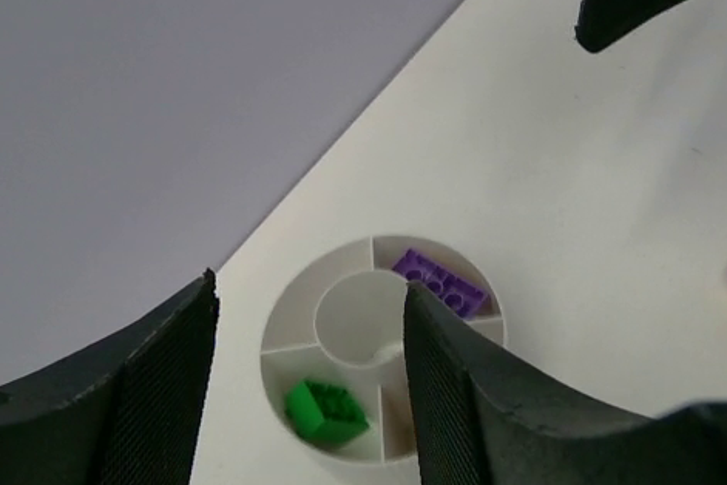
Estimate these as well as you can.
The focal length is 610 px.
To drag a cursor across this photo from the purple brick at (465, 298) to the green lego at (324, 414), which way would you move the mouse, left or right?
Left
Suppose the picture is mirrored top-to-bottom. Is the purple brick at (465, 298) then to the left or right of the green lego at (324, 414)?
Right
